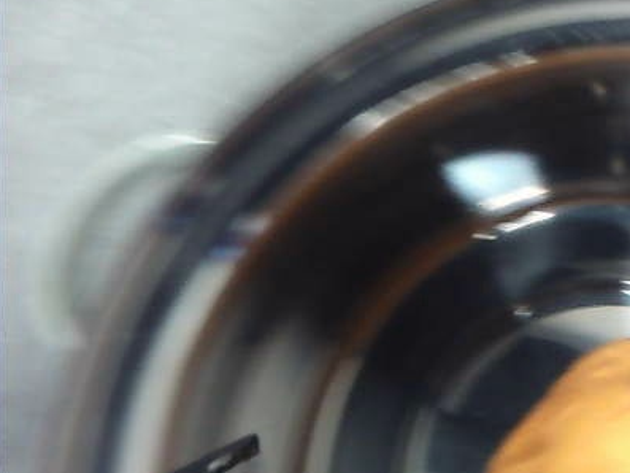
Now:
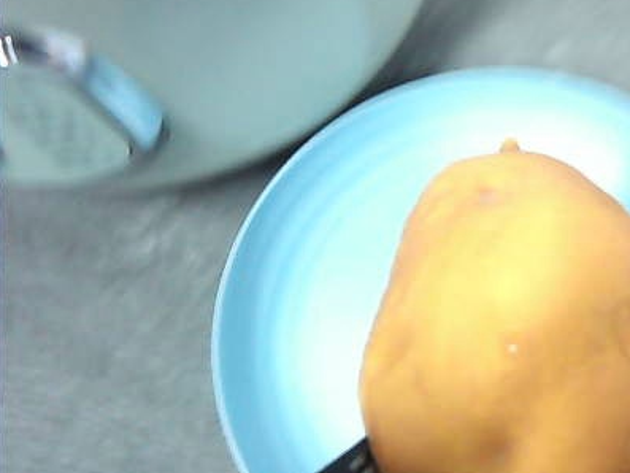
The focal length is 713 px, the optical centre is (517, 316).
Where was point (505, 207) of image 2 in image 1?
moved
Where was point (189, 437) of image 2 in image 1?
out of view
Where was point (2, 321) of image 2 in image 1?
out of view
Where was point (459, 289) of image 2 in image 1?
moved
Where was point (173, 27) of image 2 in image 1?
out of view
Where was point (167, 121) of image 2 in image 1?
out of view
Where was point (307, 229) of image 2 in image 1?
out of view
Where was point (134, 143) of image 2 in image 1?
out of view
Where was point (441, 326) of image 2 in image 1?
moved
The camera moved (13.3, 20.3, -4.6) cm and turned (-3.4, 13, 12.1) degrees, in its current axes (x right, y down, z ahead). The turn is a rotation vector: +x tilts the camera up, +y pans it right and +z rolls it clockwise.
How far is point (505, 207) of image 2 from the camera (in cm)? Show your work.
Same point in image 1: it moved, so can't triangulate
Estimated depth ≈ 11.4 cm
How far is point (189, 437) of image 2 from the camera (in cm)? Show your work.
Same point in image 1: out of view, so can't triangulate
Estimated depth ≈ 26.9 cm
